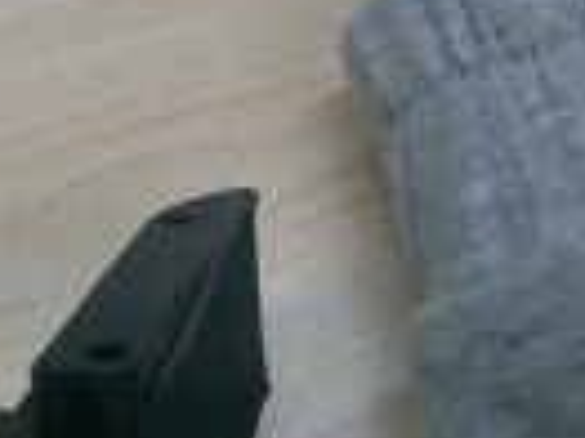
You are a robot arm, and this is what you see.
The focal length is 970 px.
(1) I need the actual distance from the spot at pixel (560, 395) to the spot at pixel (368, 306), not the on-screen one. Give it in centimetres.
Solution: 4.5
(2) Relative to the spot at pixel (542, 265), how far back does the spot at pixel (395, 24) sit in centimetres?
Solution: 2.1
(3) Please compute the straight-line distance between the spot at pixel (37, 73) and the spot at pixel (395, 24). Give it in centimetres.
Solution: 5.4
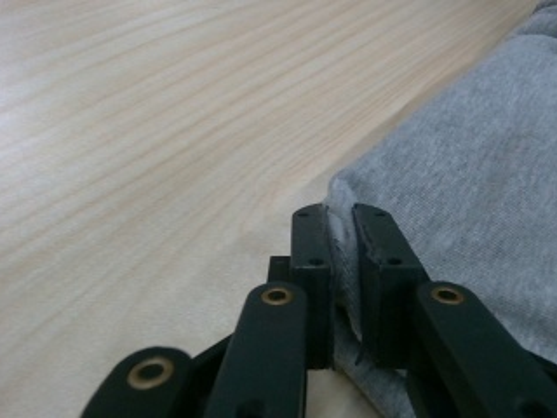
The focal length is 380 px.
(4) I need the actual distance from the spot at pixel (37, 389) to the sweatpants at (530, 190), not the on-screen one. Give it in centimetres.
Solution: 14.0
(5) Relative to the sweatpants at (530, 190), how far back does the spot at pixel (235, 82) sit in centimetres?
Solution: 6.1
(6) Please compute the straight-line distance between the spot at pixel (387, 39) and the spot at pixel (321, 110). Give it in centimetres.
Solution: 7.0
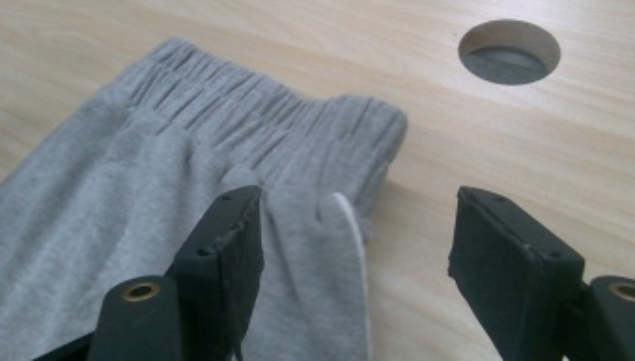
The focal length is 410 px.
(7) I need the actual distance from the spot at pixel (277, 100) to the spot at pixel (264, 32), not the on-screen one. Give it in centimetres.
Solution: 10.0
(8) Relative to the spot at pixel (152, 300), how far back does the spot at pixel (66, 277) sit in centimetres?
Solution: 9.9
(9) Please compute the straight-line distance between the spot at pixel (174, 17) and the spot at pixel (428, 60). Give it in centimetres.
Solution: 17.6
